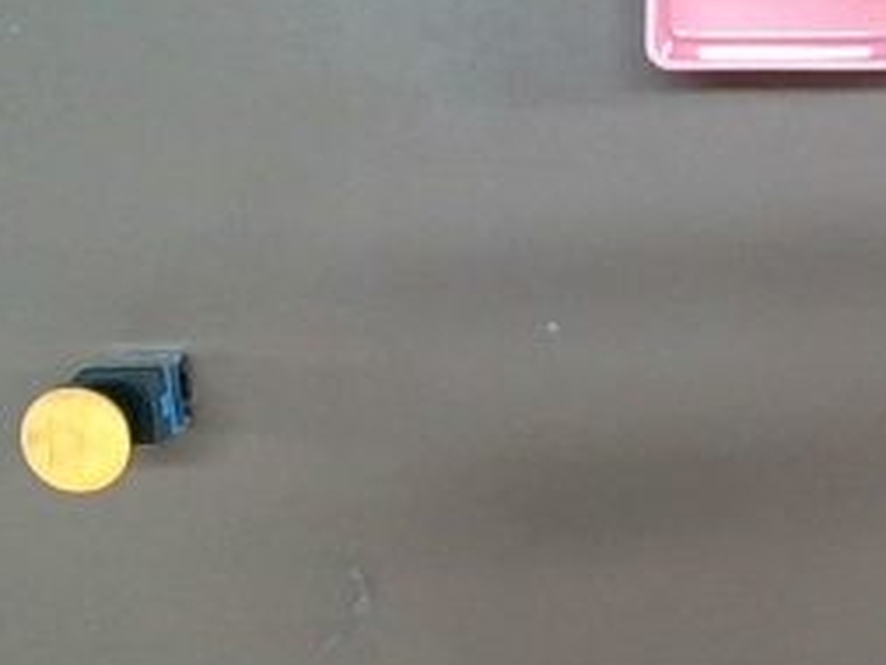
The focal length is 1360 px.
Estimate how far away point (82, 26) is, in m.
0.520
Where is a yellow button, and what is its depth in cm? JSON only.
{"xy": [71, 428], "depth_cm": 47.8}
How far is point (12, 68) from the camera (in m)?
0.524
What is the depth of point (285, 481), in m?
0.562
